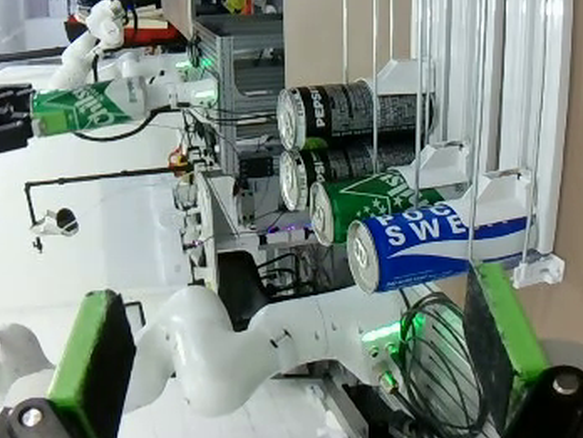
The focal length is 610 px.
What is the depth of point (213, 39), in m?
2.73
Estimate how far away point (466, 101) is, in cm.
50.4
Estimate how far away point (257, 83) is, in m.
2.98
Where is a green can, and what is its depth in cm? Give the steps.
Pixel: (339, 203)
Opposite edges: (312, 216), (441, 194)
Size in the image = √((441 - 312)² + (216 - 194)²) = 131 px
Real size ≈ 10.7 cm
Depth = focal length · real size / size in the image = 610 · 10.7 / 131 = 49.8 cm
